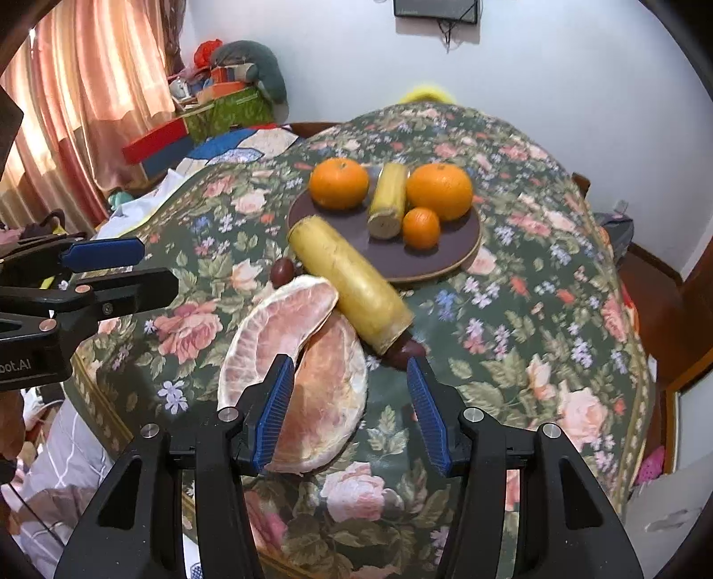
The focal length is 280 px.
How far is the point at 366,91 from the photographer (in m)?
1.221

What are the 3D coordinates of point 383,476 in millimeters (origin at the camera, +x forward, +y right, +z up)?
(125, 19, -97)

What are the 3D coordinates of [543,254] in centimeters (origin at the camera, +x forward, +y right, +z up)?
(24.4, 21.2, 4.5)

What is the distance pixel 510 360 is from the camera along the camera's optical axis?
0.564ft

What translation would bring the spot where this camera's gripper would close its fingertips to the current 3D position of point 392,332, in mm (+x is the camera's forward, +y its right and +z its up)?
(29, 25, 15)

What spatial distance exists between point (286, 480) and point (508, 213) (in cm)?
35.6

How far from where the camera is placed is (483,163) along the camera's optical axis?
1.285 ft

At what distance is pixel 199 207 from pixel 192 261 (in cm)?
9.8

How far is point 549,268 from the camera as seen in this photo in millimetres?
233

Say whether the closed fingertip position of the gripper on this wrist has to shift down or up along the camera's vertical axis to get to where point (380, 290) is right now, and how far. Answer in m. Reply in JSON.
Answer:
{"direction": "up", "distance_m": 0.040}

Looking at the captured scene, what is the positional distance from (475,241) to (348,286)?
0.134 metres

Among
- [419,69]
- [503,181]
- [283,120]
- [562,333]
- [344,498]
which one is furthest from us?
[283,120]

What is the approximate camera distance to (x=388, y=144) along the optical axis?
1.451 feet

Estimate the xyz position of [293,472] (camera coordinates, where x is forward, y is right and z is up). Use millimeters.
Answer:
(125, -29, -96)

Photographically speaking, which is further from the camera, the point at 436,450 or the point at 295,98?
the point at 295,98

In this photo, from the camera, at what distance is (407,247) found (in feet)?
0.810

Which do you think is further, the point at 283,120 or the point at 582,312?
the point at 283,120

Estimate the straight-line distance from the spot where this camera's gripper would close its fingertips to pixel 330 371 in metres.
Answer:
0.024

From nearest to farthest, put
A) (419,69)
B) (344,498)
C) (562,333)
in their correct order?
(344,498) < (562,333) < (419,69)

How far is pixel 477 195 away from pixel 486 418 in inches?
12.96

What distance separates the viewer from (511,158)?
0.417 m

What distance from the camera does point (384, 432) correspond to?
0.471 ft

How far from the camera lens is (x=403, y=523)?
0.105 meters

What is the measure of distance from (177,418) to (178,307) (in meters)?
0.102

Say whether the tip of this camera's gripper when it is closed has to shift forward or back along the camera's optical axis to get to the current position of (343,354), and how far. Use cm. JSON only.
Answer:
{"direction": "forward", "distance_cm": 2.9}

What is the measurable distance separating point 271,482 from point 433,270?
187 millimetres

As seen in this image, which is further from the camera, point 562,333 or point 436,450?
point 562,333
